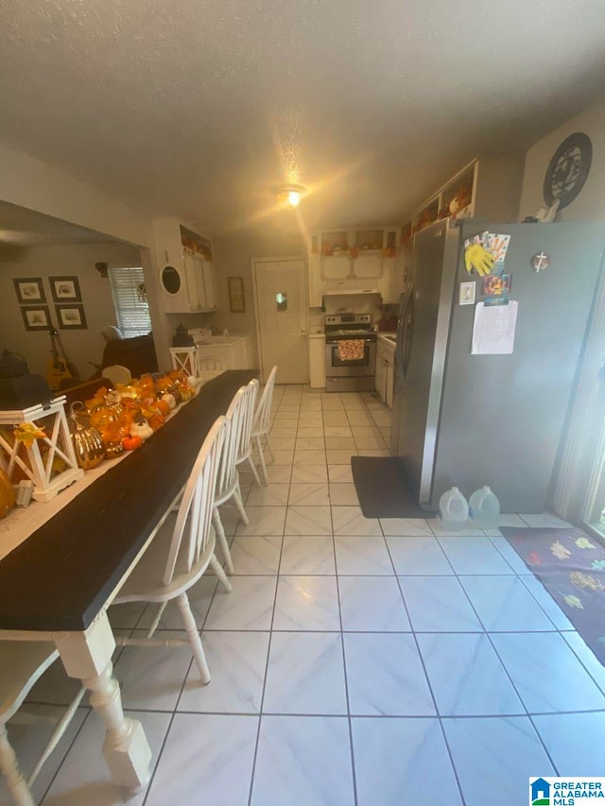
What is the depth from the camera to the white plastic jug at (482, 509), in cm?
199.3
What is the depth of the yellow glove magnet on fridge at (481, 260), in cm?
167.3
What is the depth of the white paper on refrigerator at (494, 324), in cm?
177.6
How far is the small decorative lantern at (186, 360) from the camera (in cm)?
252.9
